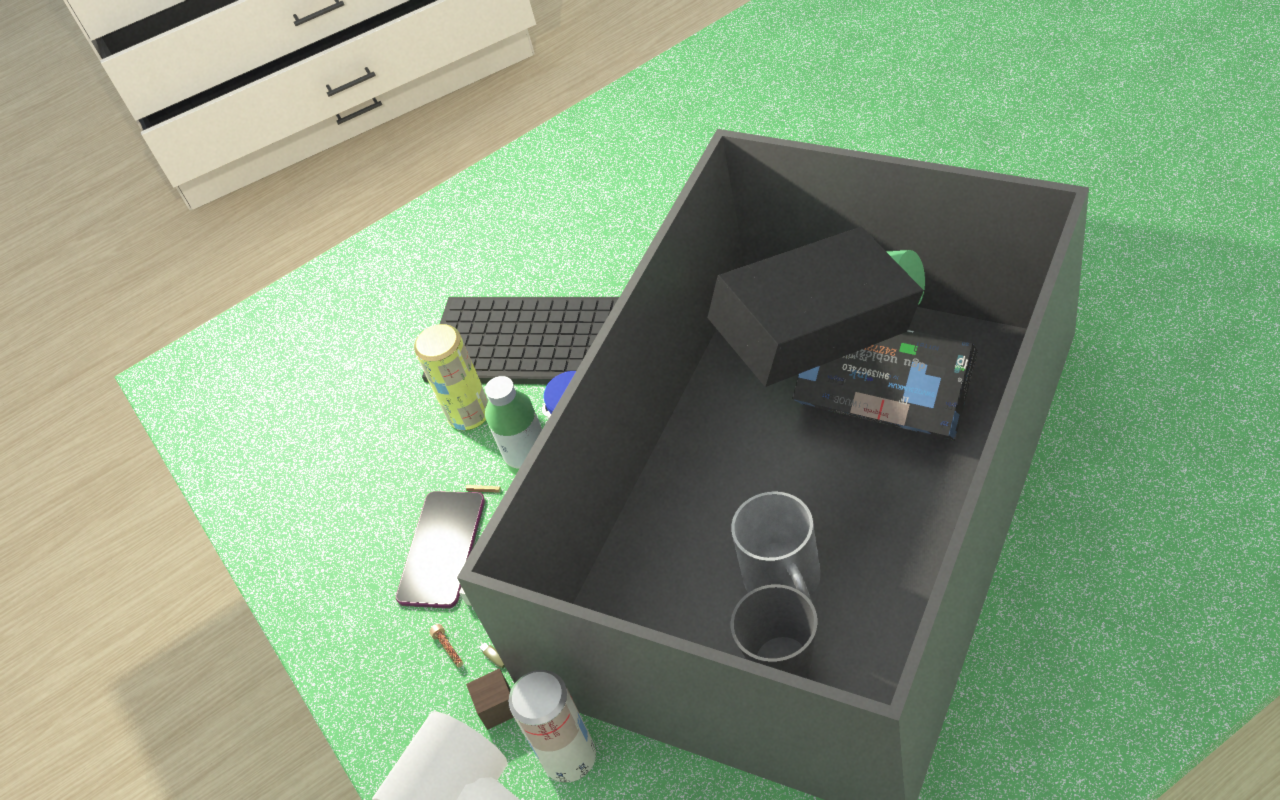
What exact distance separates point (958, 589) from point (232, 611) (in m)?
1.651

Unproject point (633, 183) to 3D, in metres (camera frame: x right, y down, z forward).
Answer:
(-0.009, -0.285, 1.801)

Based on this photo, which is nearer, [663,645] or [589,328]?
[663,645]

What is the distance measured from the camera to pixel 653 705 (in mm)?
1236

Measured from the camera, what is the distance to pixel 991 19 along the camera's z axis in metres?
1.875

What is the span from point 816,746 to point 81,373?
7.363 feet

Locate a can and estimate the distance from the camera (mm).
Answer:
(452, 376), 1511 mm

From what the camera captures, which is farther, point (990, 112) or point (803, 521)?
point (990, 112)

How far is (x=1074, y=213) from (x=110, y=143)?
2.759 metres

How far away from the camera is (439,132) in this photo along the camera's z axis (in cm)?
320.4

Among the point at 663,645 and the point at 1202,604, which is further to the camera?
the point at 1202,604

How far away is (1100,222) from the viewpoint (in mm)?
1610

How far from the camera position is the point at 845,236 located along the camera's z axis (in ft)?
4.450

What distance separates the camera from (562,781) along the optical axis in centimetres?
128.9

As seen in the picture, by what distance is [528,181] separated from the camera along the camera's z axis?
6.041 feet

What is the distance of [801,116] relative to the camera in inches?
71.76

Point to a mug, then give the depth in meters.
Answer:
(773,537), 1.401 meters

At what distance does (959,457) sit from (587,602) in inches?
16.47

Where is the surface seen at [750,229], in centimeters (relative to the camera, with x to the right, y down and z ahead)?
(12.9, -19.9, 159.5)
